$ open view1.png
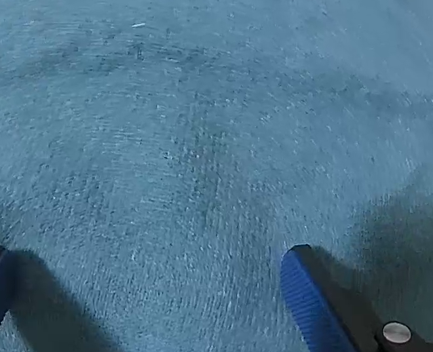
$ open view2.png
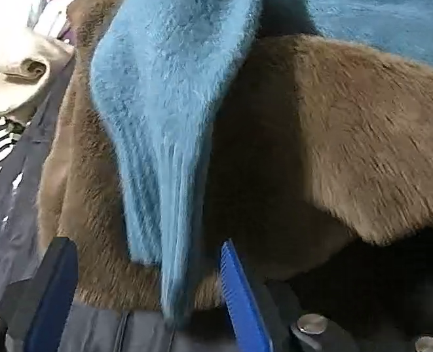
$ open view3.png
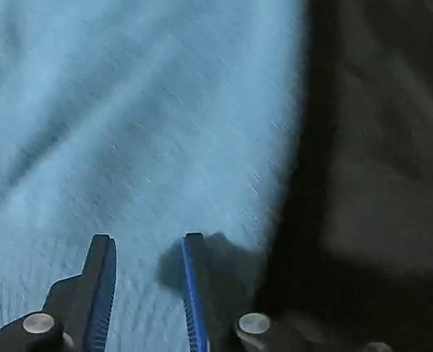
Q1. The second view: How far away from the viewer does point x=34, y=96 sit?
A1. 77.0 centimetres

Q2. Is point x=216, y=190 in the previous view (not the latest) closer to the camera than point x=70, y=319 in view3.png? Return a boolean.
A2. false

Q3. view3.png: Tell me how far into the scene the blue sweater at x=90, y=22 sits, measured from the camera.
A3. 16.9 centimetres

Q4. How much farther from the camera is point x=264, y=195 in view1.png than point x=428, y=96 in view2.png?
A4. 2.3 centimetres

